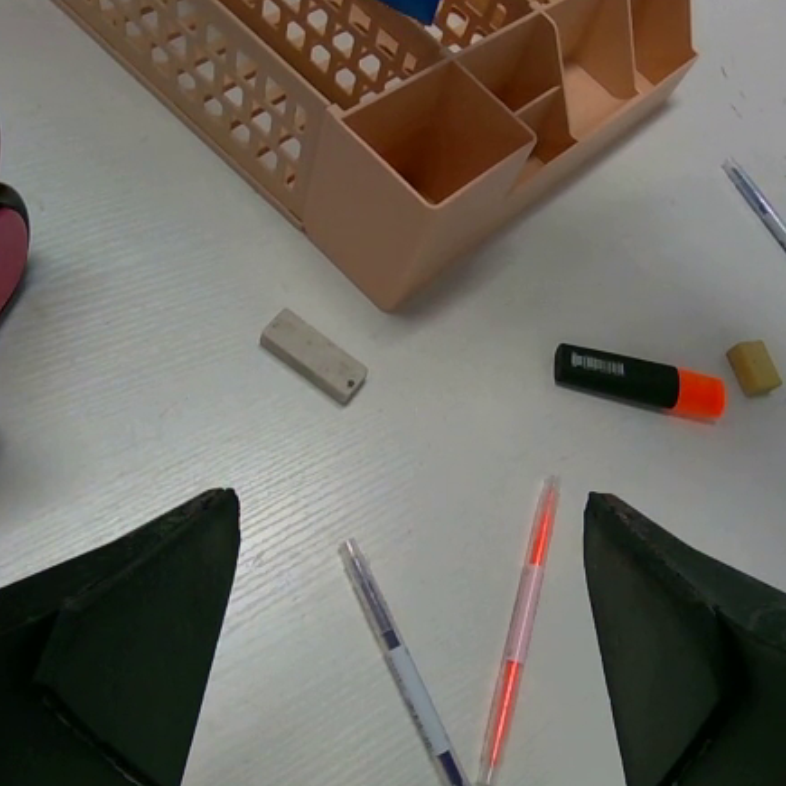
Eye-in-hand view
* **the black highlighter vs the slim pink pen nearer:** the slim pink pen
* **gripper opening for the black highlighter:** 1.1 inches
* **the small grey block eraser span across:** 0.9 inches
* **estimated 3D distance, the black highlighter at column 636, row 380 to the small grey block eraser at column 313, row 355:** 7.2 inches
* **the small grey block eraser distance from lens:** 14.0 inches
